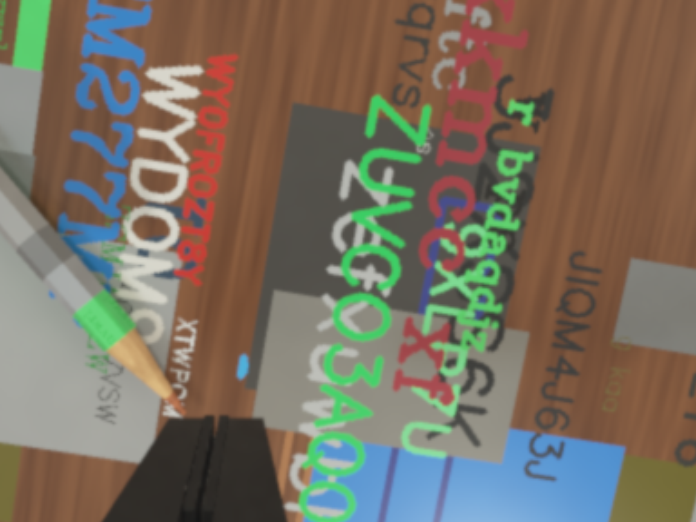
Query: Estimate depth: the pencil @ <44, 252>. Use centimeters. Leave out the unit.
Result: 18.8
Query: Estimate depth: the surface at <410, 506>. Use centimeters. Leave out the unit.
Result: 21.6
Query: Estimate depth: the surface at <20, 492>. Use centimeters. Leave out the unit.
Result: 20.3
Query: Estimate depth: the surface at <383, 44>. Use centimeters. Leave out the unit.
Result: 20.4
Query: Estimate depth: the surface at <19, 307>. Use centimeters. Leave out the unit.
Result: 19.8
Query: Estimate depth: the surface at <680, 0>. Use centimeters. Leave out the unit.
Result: 21.2
